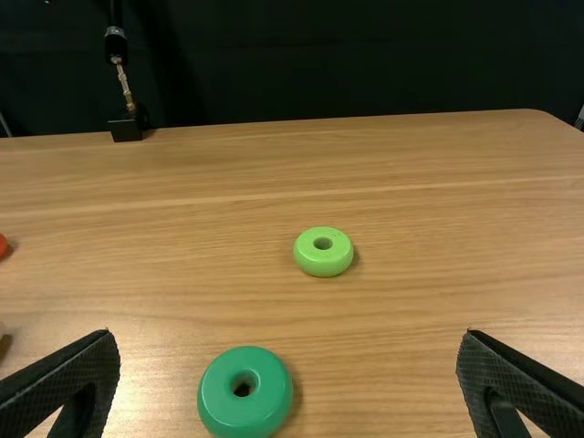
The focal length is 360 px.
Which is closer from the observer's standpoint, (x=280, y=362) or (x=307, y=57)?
(x=280, y=362)

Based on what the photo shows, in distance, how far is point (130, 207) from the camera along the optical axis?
410mm

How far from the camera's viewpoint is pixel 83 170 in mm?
490

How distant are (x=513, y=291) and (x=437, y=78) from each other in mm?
528

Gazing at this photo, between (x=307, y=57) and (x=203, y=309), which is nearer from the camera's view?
(x=203, y=309)

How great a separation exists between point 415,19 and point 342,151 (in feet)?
1.064

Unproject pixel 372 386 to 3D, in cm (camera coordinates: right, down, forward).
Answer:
(5.6, 10.8, 22.9)

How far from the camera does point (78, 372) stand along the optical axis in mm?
78

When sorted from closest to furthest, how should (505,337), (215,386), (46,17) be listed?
(215,386)
(505,337)
(46,17)

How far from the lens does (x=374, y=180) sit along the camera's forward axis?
438 millimetres

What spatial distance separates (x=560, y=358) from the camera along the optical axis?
0.240 m

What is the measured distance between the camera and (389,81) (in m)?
0.684

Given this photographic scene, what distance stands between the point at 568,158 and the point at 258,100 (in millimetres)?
516

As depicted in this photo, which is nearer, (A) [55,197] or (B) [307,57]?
(A) [55,197]

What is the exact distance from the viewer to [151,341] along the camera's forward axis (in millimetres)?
263

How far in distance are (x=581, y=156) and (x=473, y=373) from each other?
533 millimetres

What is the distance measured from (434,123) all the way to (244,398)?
0.523 meters

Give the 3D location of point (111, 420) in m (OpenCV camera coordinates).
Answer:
(-0.108, 0.124, 0.218)

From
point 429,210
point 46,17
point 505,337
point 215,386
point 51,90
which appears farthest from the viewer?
point 51,90

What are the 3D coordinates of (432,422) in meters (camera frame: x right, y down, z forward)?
(0.088, 0.121, 0.210)

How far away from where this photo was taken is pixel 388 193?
41.2 centimetres

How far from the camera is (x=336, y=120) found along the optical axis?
23.40 inches

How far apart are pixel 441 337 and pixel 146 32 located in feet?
2.209
